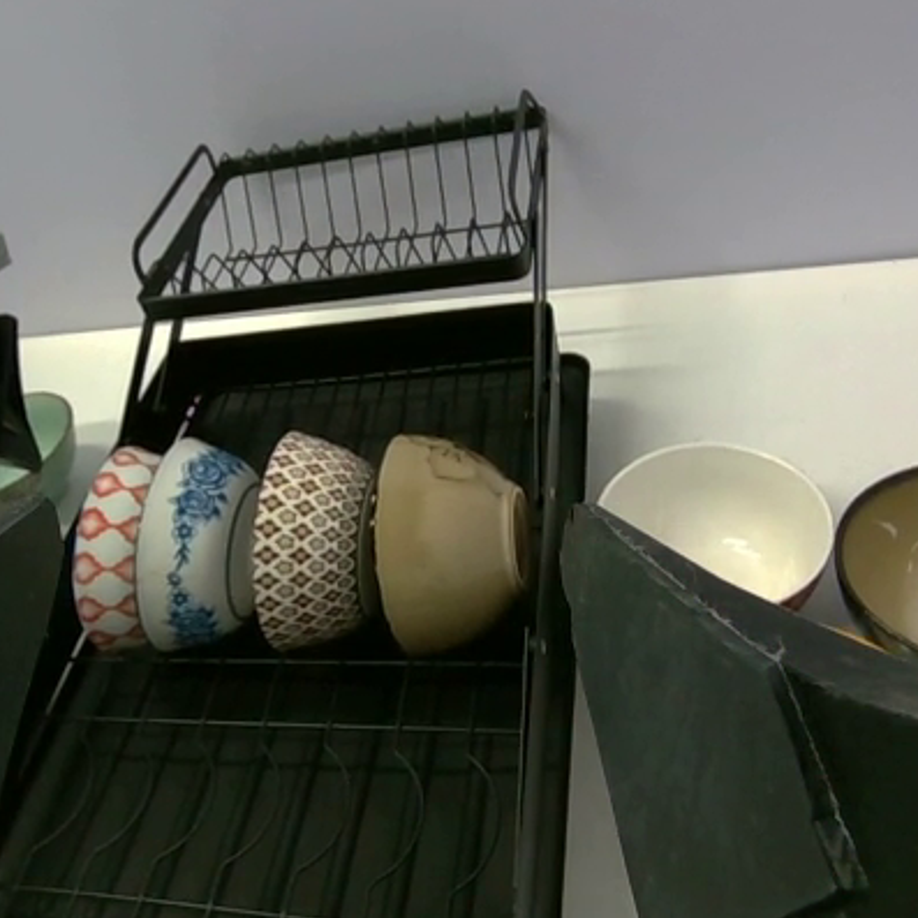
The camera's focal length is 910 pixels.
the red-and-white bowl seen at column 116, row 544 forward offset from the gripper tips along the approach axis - 16.6 centimetres
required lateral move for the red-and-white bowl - left
